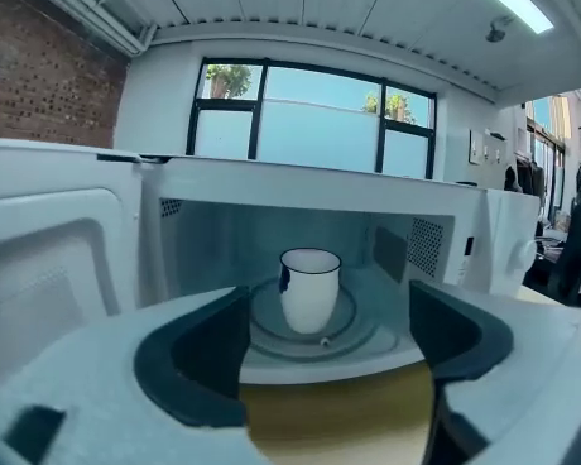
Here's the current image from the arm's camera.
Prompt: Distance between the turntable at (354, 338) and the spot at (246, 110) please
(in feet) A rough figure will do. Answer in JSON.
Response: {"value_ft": 8}

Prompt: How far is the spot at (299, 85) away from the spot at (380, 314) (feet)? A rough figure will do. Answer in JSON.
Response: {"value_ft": 8}

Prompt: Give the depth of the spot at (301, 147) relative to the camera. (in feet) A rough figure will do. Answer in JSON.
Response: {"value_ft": 7}

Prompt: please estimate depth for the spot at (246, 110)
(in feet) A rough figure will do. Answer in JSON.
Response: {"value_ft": 6}

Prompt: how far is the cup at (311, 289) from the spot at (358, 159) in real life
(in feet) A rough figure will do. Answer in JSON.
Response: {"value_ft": 7}

